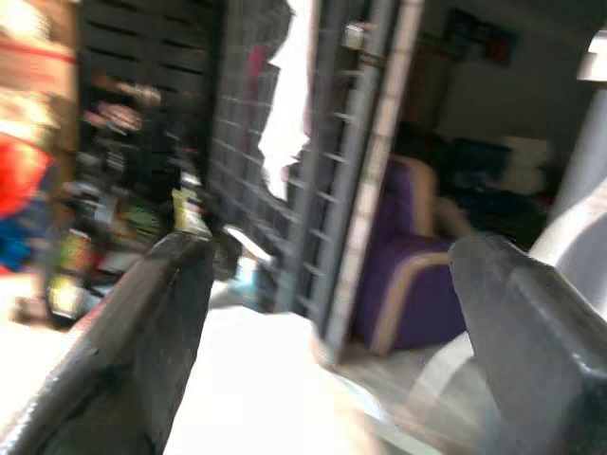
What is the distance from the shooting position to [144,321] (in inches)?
2.53

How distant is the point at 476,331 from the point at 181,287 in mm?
65

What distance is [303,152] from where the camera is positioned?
117.5 centimetres

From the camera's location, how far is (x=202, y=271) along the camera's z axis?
80 mm

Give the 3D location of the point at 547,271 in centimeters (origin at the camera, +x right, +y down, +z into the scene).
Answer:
(4.6, 0.9, 7.2)

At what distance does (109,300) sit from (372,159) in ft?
3.503

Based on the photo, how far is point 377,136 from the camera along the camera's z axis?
1.078 m

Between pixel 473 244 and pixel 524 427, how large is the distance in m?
0.039

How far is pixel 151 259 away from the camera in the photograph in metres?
0.077

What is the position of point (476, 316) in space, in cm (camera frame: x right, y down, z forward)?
(3.8, 2.1, 8.6)

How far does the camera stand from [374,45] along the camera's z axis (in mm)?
1019

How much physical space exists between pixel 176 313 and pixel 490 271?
64 millimetres

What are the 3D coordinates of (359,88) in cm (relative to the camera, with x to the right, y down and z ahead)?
(14.9, -36.7, 104.9)

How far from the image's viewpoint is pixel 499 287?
0.076 metres

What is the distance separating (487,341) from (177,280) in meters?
0.065

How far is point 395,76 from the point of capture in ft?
3.385

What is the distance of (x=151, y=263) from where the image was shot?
0.247 ft
